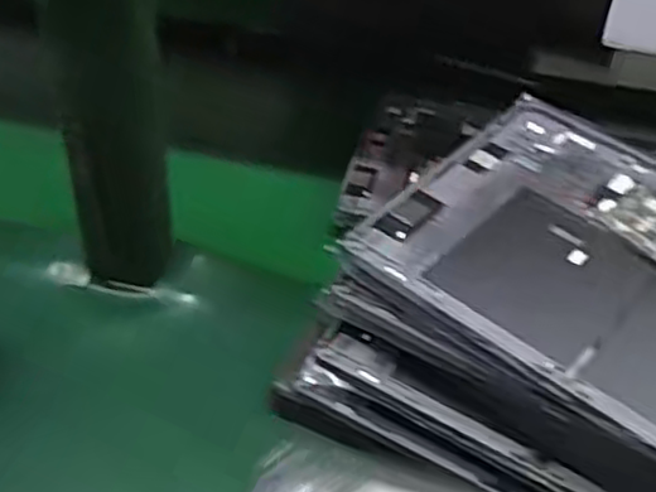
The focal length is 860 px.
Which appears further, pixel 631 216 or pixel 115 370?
pixel 115 370

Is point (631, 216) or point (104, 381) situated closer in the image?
point (631, 216)

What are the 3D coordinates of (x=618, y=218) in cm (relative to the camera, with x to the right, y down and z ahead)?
(14.8, -1.3, 44.6)

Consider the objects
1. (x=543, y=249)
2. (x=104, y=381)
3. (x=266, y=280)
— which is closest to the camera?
(x=543, y=249)

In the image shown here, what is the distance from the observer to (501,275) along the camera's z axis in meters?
0.422

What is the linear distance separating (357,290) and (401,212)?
1.83 inches

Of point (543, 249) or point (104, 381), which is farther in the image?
point (104, 381)

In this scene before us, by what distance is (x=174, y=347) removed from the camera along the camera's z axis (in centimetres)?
62.4

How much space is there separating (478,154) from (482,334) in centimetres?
13.3

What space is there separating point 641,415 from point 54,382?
0.364 meters

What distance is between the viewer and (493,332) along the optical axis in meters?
0.387

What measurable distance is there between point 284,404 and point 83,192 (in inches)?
6.68

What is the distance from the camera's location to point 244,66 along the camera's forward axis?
102.8 cm

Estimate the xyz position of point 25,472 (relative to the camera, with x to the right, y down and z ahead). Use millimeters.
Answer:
(-199, 149, 546)

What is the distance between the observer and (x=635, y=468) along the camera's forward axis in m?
0.373

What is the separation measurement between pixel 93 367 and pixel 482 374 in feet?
0.946

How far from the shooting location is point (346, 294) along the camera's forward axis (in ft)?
1.440

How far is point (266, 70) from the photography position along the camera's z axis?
41.45 inches

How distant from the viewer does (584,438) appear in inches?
15.05

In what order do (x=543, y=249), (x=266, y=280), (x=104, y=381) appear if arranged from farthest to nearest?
(x=266, y=280), (x=104, y=381), (x=543, y=249)

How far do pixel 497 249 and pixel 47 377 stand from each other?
300 millimetres

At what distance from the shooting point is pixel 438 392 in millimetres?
434

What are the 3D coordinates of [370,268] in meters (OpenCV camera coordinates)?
(0.020, 0.011, 0.424)
